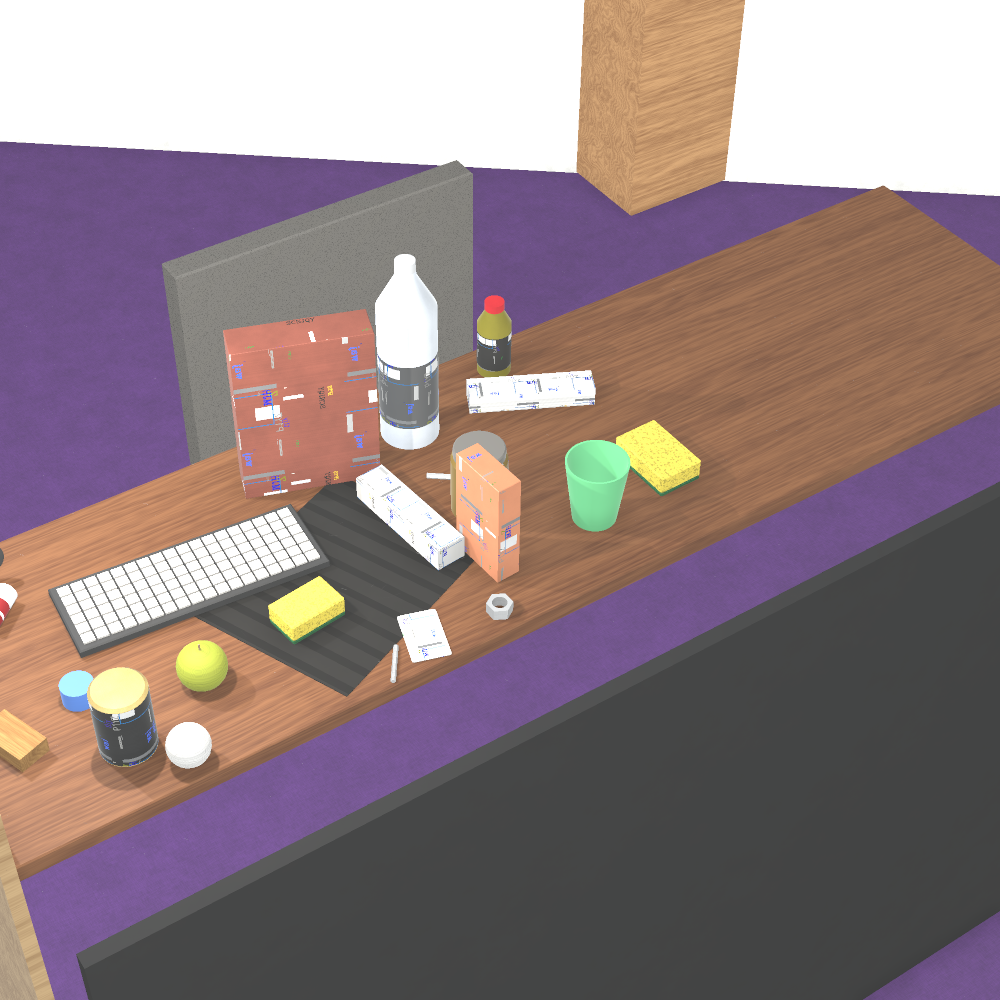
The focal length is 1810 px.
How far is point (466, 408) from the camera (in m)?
2.745
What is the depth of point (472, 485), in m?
2.413
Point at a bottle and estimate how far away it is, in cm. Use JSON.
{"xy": [407, 358], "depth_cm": 255.7}
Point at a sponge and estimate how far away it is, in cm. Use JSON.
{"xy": [659, 458], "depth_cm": 261.4}
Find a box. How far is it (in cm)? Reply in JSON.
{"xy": [410, 517], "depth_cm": 251.3}
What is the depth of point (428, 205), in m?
3.811
